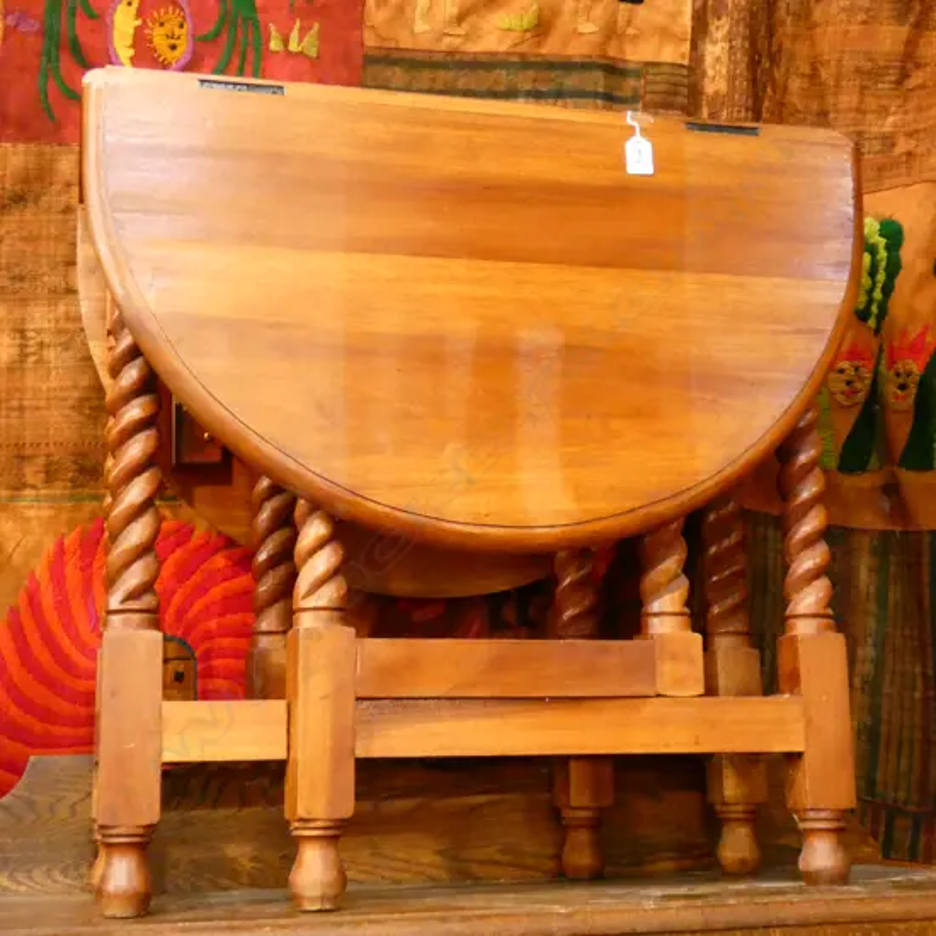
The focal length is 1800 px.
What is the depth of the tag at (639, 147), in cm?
170.8
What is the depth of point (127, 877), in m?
1.519
